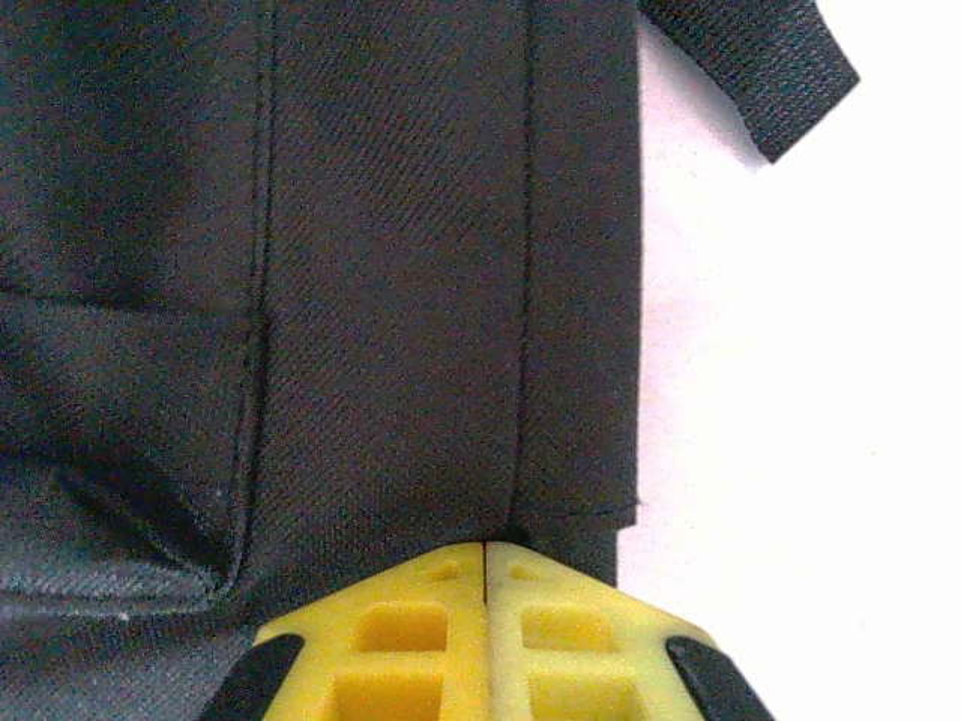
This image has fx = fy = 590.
### how far left right up down to get on the black strap
I need it in cm.
5.6 cm right, then 7.4 cm up

### Tell me the along-axis distance from the gripper's tips to the black strap. I need it in cm.
6.2 cm

